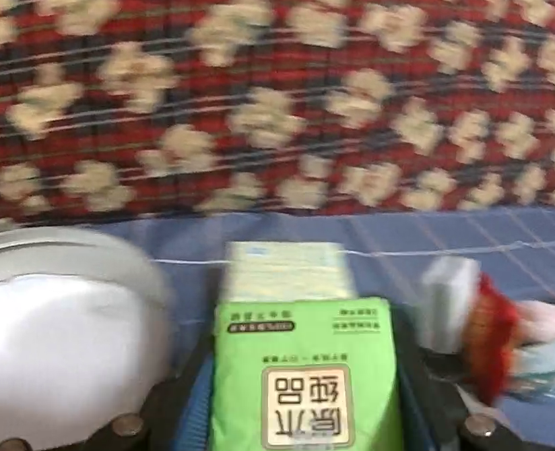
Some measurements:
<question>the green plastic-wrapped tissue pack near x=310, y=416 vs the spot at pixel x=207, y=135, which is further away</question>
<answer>the spot at pixel x=207, y=135</answer>
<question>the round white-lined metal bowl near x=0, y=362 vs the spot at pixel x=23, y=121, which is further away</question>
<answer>the spot at pixel x=23, y=121</answer>
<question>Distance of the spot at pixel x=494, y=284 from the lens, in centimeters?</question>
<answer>40.5 cm</answer>
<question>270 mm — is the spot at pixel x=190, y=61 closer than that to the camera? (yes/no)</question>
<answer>no</answer>
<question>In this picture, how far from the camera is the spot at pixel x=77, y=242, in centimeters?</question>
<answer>32.7 cm</answer>
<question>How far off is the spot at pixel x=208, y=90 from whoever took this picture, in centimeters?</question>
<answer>40.9 cm</answer>
